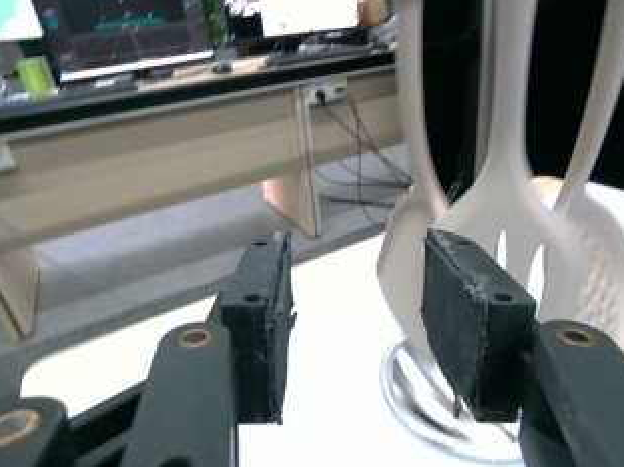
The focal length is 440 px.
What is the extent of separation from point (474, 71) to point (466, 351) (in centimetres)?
155.6

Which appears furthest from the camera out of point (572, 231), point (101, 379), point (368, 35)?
point (368, 35)

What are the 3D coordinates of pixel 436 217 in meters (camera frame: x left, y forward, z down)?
(-0.081, 0.282, -0.010)

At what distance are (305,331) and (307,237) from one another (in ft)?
5.29

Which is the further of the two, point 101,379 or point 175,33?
point 175,33

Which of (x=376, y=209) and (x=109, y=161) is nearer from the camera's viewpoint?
(x=109, y=161)

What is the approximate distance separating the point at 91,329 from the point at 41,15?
3.769ft

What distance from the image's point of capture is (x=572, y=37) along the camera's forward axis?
122.8cm

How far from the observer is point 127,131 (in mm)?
1495

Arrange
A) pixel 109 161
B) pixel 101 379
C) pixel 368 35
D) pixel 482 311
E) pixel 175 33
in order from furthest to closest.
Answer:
pixel 368 35 > pixel 175 33 > pixel 109 161 > pixel 101 379 > pixel 482 311

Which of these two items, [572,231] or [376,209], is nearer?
[572,231]

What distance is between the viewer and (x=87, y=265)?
6.625 feet

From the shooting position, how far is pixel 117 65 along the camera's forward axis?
1753 millimetres

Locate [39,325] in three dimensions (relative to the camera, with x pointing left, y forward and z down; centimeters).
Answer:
(101.7, 163.7, 34.4)

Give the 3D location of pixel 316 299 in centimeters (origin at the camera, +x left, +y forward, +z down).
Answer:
(-0.5, 45.3, 6.9)

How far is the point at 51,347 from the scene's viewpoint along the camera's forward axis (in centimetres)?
151.0

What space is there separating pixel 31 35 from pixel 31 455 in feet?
15.81

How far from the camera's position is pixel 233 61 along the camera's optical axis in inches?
78.91

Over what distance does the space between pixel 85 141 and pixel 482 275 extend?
159.9 cm

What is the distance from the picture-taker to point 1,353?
1510 millimetres

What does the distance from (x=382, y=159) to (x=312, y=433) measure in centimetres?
181.4

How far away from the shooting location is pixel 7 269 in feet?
5.03

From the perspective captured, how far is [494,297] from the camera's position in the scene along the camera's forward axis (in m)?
0.07
